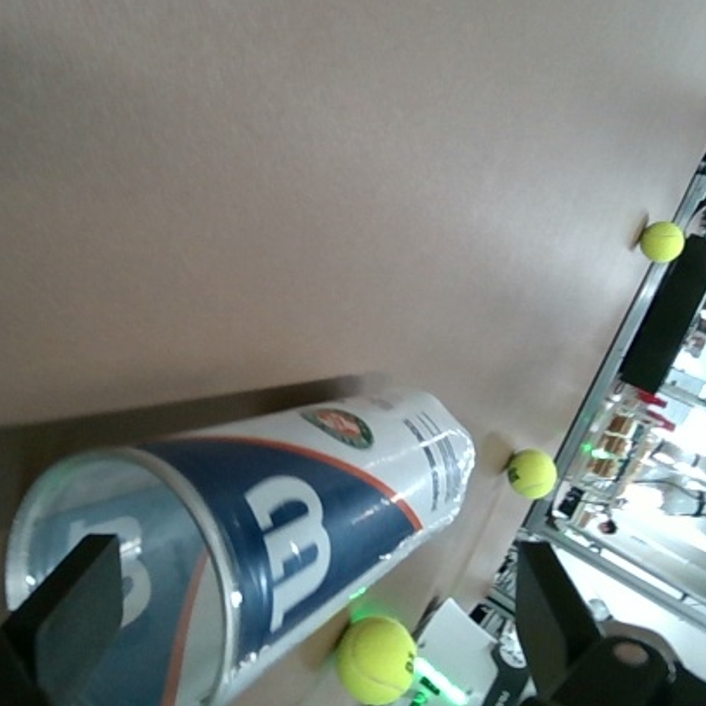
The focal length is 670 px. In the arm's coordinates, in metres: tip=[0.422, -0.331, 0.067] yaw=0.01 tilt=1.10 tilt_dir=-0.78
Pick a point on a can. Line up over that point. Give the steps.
Can: pixel (255, 523)
Where the gripper would land: (238, 521)
Offset right in the picture: about 0.004 m
Offset up in the picture: about -0.005 m
Picture right, in the arm's axes = (cos(yaw), sin(yaw)) = (cos(0.01), sin(0.01)) = (1.000, 0.010)
Picture up, in the arm's axes = (-sin(yaw), cos(yaw)) = (-0.010, 1.000)
Move = offset right * picture right + offset up * picture up = 0.004 * (1.000, 0.010) + (-0.005) * (-0.010, 1.000) = (0.004, -0.005) m
Target = tip + move = (0.422, -0.331) + (0.004, -0.005) = (0.426, -0.336) m
Length of the move = sqrt(0.004^2 + (-0.005)^2) = 0.006 m
Lined up before the move (within 0.02 m)? 0.006 < 0.02, so yes
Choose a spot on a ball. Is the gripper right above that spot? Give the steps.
Ball: pixel (378, 649)
Where the gripper would land: (238, 521)
Offset right in the picture: about 0.114 m
Offset up in the picture: about -0.409 m
Picture right, in the arm's axes = (cos(yaw), sin(yaw)) = (cos(0.01), sin(0.01)) = (1.000, 0.010)
Picture up, in the arm's axes = (-sin(yaw), cos(yaw)) = (-0.010, 1.000)
Move = offset right * picture right + offset up * picture up = 0.114 * (1.000, 0.010) + (-0.409) * (-0.010, 1.000) = (0.118, -0.408) m
Target = tip + move = (0.422, -0.331) + (0.118, -0.408) = (0.540, -0.739) m
Length of the move = sqrt(0.118^2 + (-0.408)^2) = 0.425 m
Lined up (within 0.02 m)? 0.425 >= 0.02, so no
